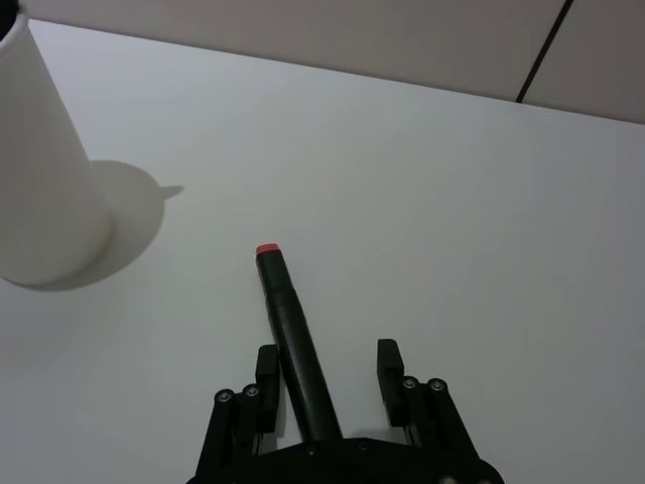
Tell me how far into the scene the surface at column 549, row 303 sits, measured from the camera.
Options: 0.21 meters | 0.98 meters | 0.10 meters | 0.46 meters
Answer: 0.21 meters
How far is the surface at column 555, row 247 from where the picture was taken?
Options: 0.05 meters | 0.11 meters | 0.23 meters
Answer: 0.23 meters
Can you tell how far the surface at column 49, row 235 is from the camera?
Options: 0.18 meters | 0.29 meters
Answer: 0.18 meters
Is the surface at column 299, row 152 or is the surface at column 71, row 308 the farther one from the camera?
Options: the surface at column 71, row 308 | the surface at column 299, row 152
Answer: the surface at column 299, row 152
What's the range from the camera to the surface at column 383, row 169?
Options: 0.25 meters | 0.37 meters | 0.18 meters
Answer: 0.25 meters
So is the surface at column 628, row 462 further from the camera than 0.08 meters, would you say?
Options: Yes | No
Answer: Yes
